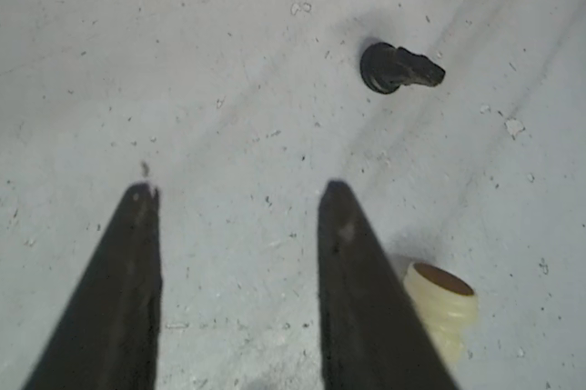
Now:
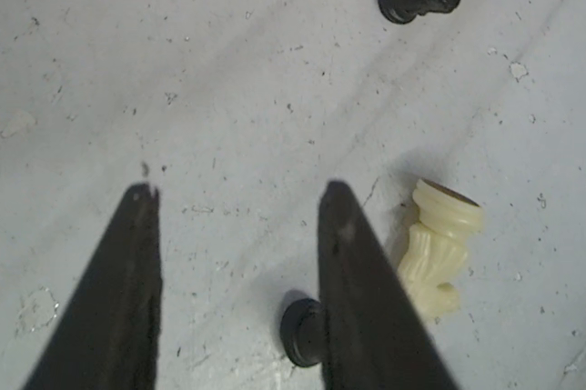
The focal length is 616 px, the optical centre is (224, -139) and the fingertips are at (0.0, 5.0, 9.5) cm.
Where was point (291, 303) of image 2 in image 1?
out of view
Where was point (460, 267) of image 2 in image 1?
[458, 355]
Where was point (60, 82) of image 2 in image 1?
[16, 206]
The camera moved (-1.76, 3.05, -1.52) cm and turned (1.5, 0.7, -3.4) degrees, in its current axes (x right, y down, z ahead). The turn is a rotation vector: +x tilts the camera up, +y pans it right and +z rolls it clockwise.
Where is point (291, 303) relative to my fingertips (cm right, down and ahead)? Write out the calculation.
Match in image 1: out of view, so can't triangulate
Depth by eye ≈ 20.0 cm
Right of the camera ≈ 2.1 cm
Down from the camera ≈ 13.5 cm
From the fingertips = (right, down, depth) - fingertips = (2.1, 13.5, 20.0) - (0.0, 5.0, 9.5) = (2.1, 8.5, 10.5) cm
Between the fingers? no
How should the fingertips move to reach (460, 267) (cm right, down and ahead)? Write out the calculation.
Match in image 1: (458, 355)
Lens distortion: small
With the camera's turn undone = (458, 355) rotated by (-1.5, -0.7, 3.4) degrees = (424, 393)
Parallax in y = 393 - 267 = 126 px
Pixels from centre = 393 - (-139) = 532 px
Depth = (focal length * move down - pixels from centre * move ahead) / parallax = (616 * 3.05 - 532 * (-1.52)) / 126 = (1878.8 - (-808.64)) / 126 = 2687.44 / 126 = 21.3 cm
Right of the camera ≈ 8.1 cm
Down from the camera ≈ 13.2 cm
From the fingertips = (right, down, depth) - fingertips = (8.1, 13.2, 21.3) - (0.0, 5.0, 9.5) = (8.1, 8.2, 11.8) cm
Between the fingers? no
